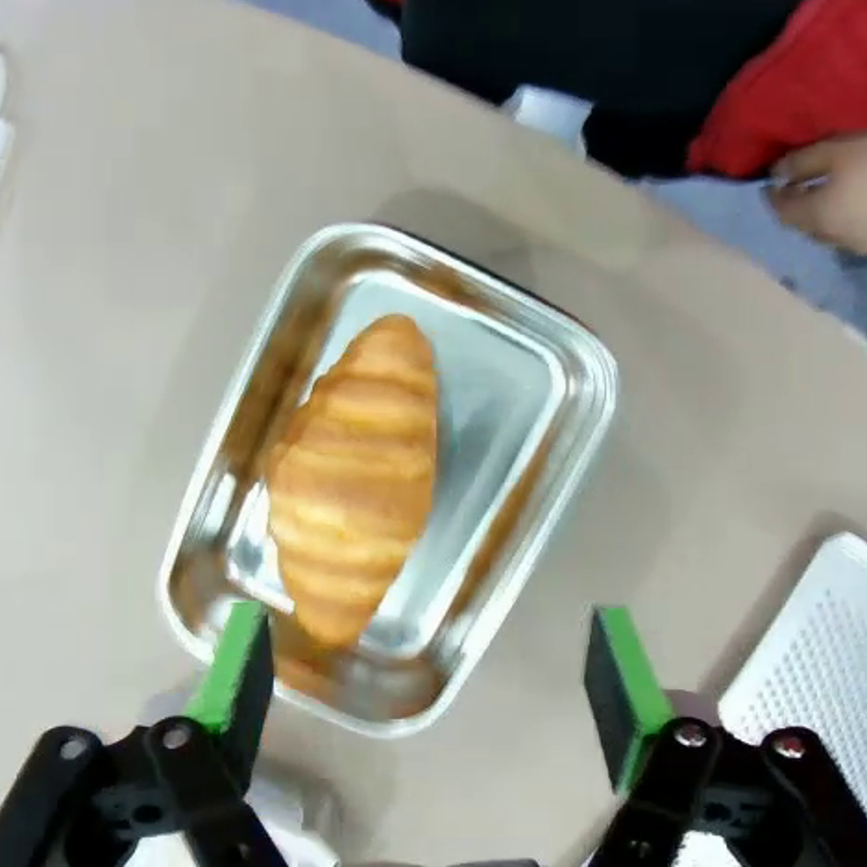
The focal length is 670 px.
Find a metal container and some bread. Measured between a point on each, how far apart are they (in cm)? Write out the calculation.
Metal container: pixel (527, 378), depth ≈ 28.0 cm
Bread: pixel (350, 468), depth ≈ 25.1 cm
Gap across the image ≈ 8.0 cm
Depth gap = 28.0 − 25.1 = 2.9 cm
Distance = √(gap across the image² + depth gap²) = √(8.0² + 2.9²) = 8.5 cm
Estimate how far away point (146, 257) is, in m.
0.283
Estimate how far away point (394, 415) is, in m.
0.256
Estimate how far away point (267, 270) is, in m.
0.282
